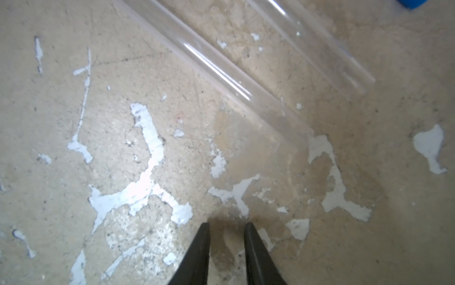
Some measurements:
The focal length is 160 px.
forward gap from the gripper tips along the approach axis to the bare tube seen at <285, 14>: 52 millimetres.
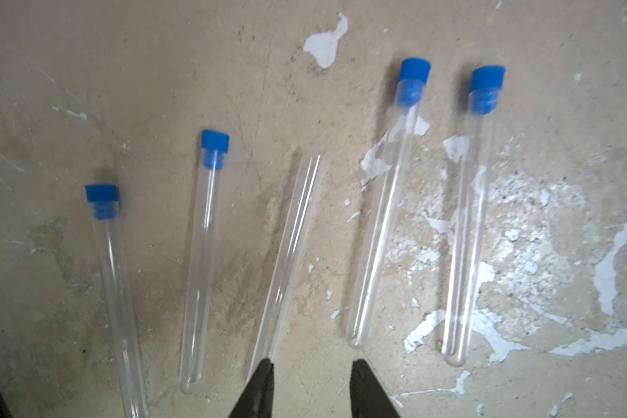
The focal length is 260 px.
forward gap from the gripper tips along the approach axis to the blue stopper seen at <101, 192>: 93 millimetres.
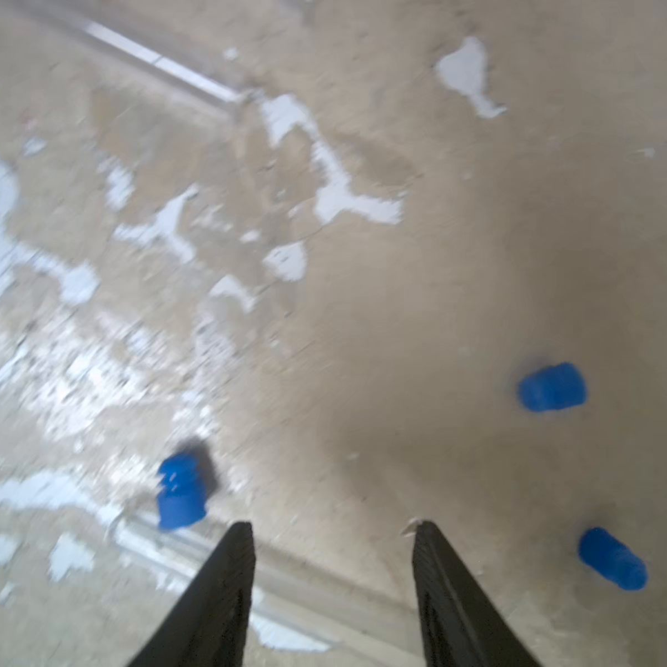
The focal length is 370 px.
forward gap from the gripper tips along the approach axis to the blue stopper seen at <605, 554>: 37 millimetres.
